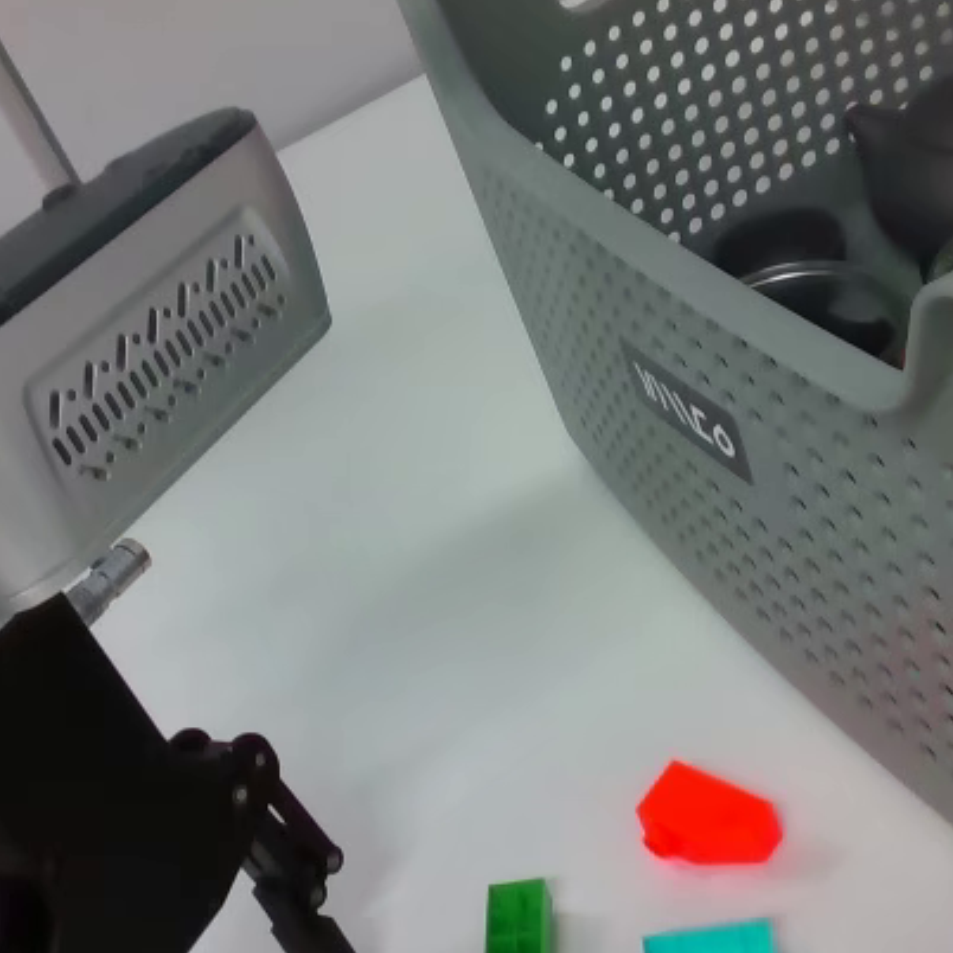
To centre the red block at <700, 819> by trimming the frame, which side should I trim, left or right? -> left
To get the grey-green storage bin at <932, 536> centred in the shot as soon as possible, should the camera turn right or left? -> right
